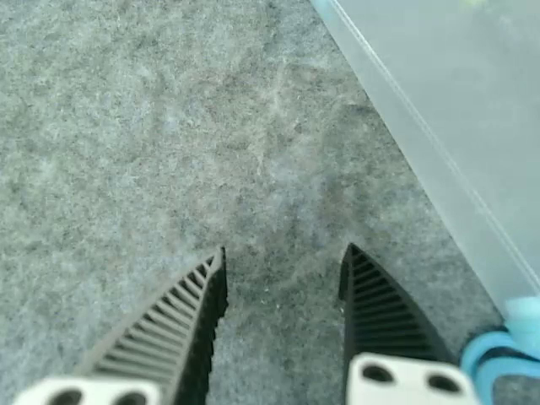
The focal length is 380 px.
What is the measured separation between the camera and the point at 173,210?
6.12 inches

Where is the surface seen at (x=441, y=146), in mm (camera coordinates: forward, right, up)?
(148, 67, 24)

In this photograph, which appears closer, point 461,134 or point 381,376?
point 381,376

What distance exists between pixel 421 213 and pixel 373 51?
7.0 cm

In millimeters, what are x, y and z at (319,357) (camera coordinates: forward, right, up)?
(138, 18, -54)

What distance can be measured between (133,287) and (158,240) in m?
0.020

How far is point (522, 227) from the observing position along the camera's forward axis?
13.8cm

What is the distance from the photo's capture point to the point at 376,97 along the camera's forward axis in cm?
15.6

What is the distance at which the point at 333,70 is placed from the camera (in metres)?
0.160

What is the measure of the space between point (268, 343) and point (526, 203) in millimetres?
107

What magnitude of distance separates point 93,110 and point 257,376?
133mm

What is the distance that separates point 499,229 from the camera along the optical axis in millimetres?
139

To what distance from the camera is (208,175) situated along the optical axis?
0.514 feet

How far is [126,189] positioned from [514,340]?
0.512 feet

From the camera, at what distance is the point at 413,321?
0.093 m

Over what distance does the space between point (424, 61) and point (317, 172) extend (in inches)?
2.52

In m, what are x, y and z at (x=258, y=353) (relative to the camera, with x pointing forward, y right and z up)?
(0.140, -0.004, -0.054)

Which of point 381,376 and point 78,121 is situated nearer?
point 381,376

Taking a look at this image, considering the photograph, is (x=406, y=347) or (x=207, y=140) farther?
(x=207, y=140)

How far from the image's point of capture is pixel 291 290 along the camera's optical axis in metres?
0.143

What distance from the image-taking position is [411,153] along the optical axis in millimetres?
149
